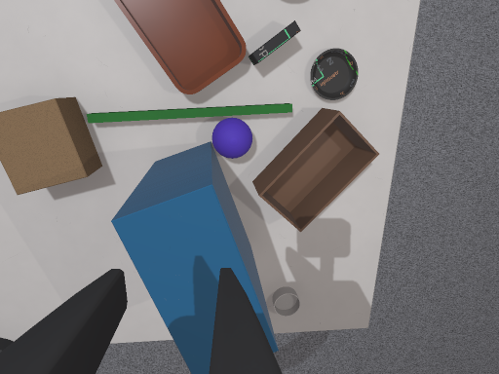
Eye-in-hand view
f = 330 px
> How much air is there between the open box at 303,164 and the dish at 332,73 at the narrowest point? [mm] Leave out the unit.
9
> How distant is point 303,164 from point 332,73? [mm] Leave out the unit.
104
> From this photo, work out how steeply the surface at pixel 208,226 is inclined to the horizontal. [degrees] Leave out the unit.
0
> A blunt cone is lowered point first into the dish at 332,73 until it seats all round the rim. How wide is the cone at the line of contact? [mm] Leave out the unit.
49
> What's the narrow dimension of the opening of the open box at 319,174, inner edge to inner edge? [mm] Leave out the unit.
59
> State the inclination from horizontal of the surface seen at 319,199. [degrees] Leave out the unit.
90
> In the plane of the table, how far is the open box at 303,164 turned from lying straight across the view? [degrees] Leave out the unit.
47
